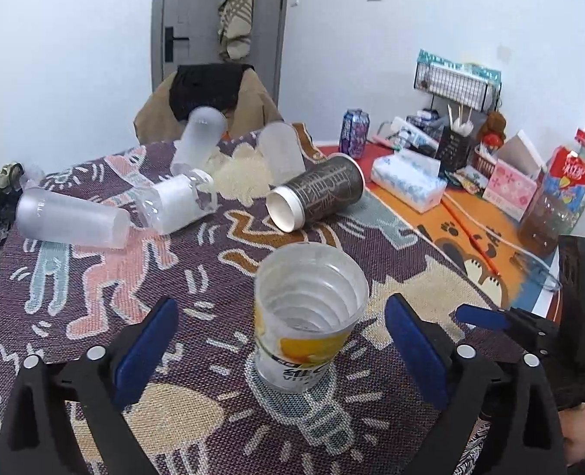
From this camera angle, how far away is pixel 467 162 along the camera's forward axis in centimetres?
67.7

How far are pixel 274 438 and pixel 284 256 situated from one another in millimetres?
159

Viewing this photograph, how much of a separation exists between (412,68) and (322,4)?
75.2cm

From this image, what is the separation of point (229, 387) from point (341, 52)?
1465mm

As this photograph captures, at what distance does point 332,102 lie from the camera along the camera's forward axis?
1336 mm

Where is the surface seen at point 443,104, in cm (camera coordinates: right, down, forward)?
(56.8, -48.3, 78.1)

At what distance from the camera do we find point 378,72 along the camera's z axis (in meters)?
0.985

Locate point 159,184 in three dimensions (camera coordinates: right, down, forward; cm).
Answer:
(-18.0, -7.1, 32.4)

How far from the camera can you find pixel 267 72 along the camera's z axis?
5.310 feet

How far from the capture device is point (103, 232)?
27.6cm

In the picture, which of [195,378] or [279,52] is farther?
[279,52]

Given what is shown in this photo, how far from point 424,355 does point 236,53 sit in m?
1.749

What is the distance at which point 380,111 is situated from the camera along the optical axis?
3.507ft

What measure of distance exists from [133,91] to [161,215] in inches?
59.87

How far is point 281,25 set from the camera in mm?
1418

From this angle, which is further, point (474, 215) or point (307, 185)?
point (474, 215)

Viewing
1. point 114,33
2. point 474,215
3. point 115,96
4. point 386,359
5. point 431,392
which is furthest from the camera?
point 115,96

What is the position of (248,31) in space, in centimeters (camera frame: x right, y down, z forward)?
(-25.2, -123.8, 123.7)

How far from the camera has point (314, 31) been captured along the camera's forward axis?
122.2 cm

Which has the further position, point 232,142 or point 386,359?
point 232,142

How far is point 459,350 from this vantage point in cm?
7.0

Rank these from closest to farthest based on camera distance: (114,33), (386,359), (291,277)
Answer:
(291,277), (386,359), (114,33)

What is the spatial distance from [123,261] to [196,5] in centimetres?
168.2
